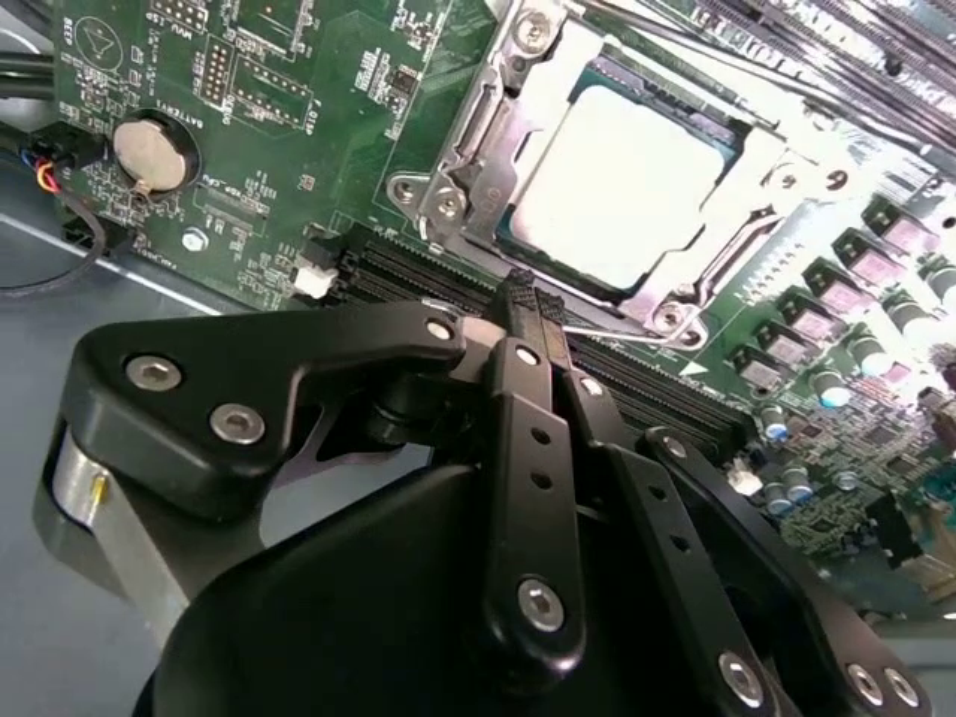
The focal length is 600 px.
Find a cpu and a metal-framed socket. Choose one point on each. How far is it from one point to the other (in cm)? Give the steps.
Cpu: pixel (628, 178), depth: about 14.3 cm
Metal-framed socket: pixel (493, 136), depth: about 14.3 cm
Difference across the image: about 3.4 cm
Depth difference = 14.3 - 14.3 = 0.0 cm
Total distance = sqrt(difference across the image^2 + depth difference^2) = sqrt(3.4^2 + 0.0^2) = 3.4 cm
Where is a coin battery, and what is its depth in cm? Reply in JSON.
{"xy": [154, 154], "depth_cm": 15.9}
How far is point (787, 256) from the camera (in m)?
0.157
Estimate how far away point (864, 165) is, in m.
0.140
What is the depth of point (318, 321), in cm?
9.8
